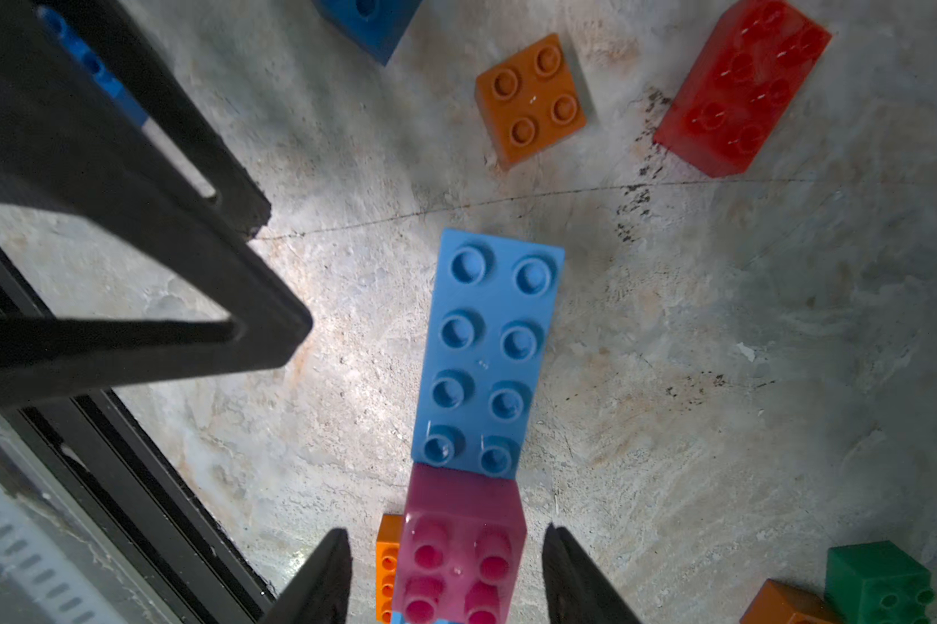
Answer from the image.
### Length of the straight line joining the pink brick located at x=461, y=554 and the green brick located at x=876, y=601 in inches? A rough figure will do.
10 inches

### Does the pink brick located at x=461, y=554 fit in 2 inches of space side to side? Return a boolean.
true

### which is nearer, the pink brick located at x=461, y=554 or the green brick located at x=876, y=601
the pink brick

